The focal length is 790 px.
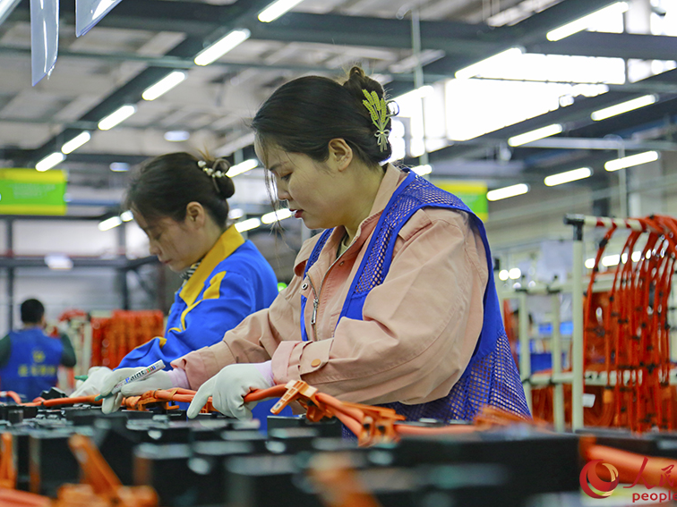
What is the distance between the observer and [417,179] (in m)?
1.71

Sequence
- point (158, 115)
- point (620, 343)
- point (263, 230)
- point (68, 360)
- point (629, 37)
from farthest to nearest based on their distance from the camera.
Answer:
point (263, 230), point (158, 115), point (629, 37), point (68, 360), point (620, 343)

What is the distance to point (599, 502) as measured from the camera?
639 mm

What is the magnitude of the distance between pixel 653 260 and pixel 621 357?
0.53m

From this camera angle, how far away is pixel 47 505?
62 cm

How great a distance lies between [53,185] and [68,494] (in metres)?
12.1

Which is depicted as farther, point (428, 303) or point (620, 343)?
point (620, 343)

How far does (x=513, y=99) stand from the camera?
12647 mm

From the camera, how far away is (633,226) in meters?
3.44

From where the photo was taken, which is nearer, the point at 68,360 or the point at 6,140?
the point at 68,360

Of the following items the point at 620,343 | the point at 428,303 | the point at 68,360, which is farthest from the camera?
the point at 68,360

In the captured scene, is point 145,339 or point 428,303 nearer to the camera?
point 428,303

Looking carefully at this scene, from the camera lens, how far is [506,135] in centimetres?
1220

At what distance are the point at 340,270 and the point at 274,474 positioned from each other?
114 centimetres

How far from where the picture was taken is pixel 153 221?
8.76 ft

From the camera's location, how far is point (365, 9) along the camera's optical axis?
11270 millimetres

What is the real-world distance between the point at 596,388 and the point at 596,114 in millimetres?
6766

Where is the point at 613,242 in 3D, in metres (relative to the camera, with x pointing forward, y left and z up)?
(14.72, -5.10, 0.20)

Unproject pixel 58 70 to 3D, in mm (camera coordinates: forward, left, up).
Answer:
(13051, 4675, 3067)

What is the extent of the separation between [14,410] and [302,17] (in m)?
7.03

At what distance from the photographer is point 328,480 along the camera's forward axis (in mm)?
476

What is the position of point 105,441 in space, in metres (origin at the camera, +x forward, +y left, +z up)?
(0.76, 0.23, -0.18)

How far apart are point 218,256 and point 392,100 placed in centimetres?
97
